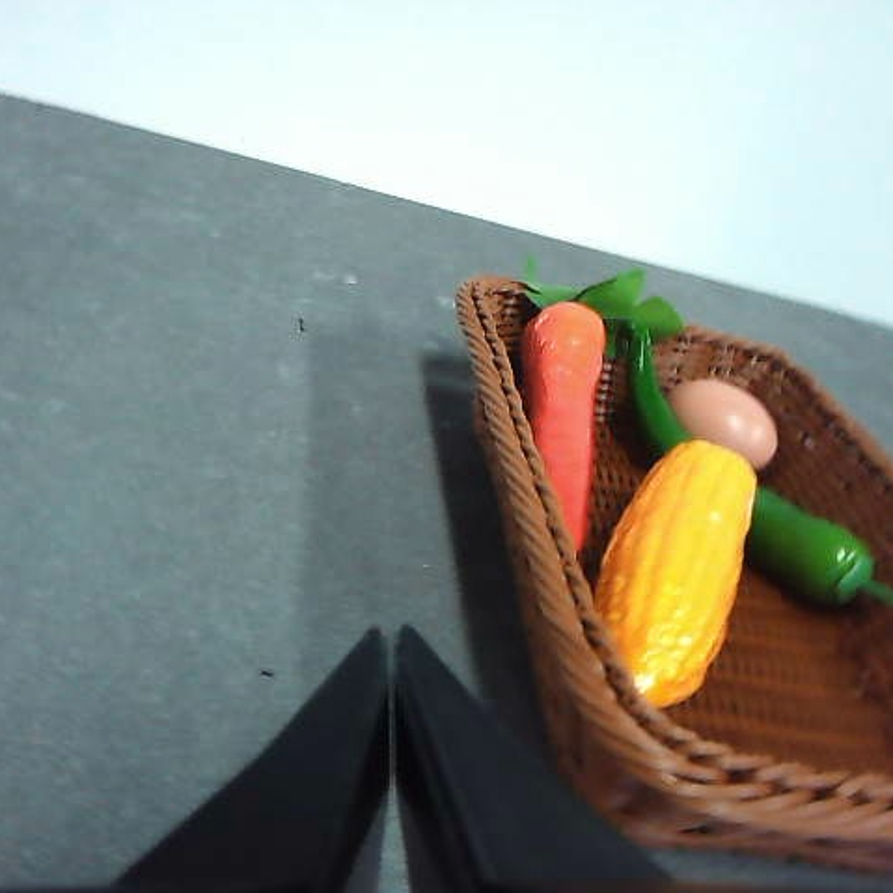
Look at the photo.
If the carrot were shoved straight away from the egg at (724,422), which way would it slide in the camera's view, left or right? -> Left.
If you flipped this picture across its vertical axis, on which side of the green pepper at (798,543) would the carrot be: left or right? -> Right.
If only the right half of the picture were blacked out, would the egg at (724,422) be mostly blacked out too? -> Yes.
